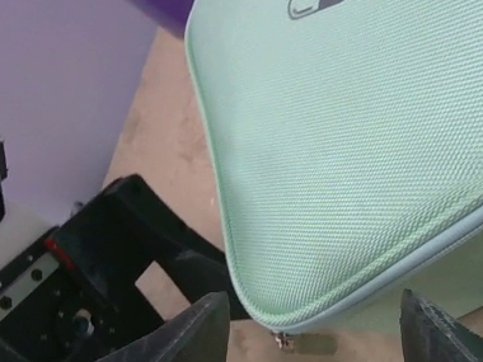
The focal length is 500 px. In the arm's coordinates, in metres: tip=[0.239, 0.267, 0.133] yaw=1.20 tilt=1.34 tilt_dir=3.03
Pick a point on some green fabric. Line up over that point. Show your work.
Green fabric: at (366, 120)
Going straight down, the gripper lands at: (365, 314)
Error right in the picture ≈ 0.008 m
Error up in the picture ≈ 0.068 m
Picture right, in the arm's axes = (cos(yaw), sin(yaw)) = (cos(1.20), sin(1.20)) = (0.362, 0.932)
Picture up, in the arm's axes = (-sin(yaw), cos(yaw)) = (-0.932, 0.362)
Move = error right × picture right + error up × picture up = 0.008 × (0.362, 0.932) + 0.068 × (-0.932, 0.362) = (-0.060, 0.032) m
Goal = tip + move = (0.239, 0.267) + (-0.060, 0.032) = (0.179, 0.299) m
Distance to move = √((-0.060)² + 0.032²) = 0.068 m
Already lined up (within 0.02 m)? 0.068 ≥ 0.02, so no
